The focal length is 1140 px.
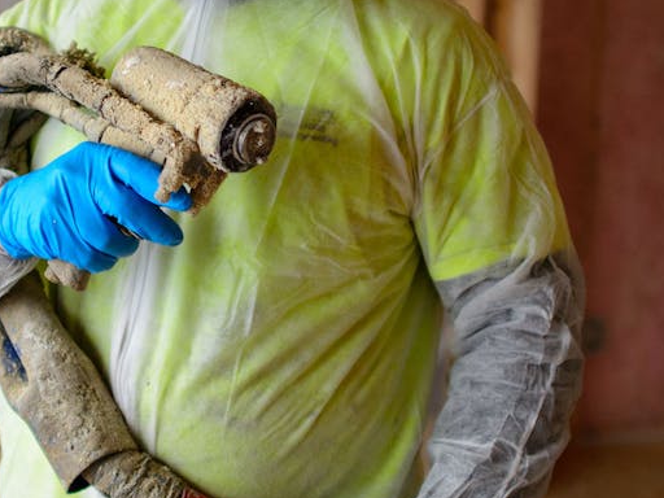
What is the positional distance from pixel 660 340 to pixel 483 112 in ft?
8.77

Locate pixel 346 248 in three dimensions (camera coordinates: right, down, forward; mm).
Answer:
(14, -1, 1185)

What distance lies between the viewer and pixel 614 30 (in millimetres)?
3403

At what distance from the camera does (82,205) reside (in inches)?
41.5

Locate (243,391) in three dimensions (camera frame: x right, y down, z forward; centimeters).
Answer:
(-9, 15, 118)

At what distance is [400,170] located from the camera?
1197 mm

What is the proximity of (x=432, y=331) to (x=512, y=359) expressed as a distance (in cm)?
14

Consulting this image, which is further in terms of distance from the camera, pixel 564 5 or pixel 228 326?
pixel 564 5

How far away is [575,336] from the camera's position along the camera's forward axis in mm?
1277

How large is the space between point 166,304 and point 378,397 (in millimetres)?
258

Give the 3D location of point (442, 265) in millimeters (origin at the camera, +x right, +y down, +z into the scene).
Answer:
(116, 16, 1239)

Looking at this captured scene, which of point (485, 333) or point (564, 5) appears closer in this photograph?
point (485, 333)

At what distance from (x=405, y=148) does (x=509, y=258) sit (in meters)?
0.16

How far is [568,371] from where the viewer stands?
4.17 feet

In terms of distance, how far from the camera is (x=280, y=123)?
1.16m

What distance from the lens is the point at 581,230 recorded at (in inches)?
139

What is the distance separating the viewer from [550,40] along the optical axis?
333cm

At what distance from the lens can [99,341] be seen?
1201 mm

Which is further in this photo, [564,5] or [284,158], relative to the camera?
[564,5]

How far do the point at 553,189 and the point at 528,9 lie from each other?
177cm

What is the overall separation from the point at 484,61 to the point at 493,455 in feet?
1.37
